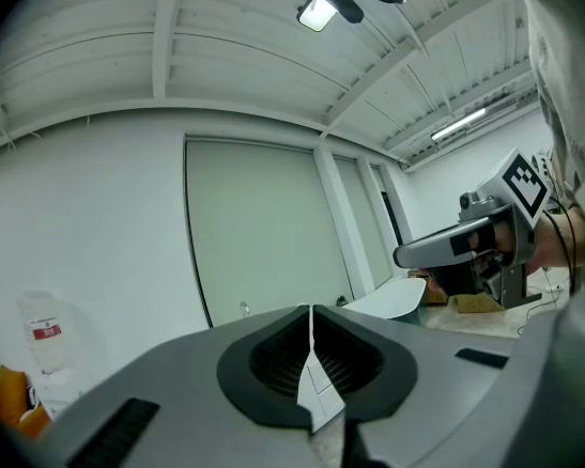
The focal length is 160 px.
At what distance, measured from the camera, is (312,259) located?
162.1cm

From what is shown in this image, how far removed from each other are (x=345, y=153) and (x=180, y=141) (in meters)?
2.17

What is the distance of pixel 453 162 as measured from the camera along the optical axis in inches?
97.52

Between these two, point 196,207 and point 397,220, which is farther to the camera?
point 397,220

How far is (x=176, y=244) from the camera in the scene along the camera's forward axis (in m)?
0.97

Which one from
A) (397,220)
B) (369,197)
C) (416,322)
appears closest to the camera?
(416,322)

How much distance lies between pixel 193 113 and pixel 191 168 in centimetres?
53.2

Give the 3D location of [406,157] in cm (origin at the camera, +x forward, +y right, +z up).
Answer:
(312.5, 275.0, 188.1)

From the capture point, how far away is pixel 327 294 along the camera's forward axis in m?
1.60

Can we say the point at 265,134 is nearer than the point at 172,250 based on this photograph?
No

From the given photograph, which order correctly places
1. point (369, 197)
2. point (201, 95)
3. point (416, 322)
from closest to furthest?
point (416, 322), point (201, 95), point (369, 197)

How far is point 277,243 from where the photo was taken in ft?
4.86

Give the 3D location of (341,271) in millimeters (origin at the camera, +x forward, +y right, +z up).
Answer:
(1772, 560, -442)

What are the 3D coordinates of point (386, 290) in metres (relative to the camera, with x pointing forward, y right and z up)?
(1.571, 1.037, -0.640)

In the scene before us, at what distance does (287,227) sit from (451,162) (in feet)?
13.61

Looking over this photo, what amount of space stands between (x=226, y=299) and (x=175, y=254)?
48.8cm

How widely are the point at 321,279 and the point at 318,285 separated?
78 mm

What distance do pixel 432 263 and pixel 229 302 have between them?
1308mm

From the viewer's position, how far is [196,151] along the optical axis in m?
1.30

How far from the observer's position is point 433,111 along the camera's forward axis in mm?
1674

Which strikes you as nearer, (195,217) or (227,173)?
(195,217)

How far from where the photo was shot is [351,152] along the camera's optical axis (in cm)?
224.7

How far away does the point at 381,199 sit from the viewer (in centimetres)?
225.8
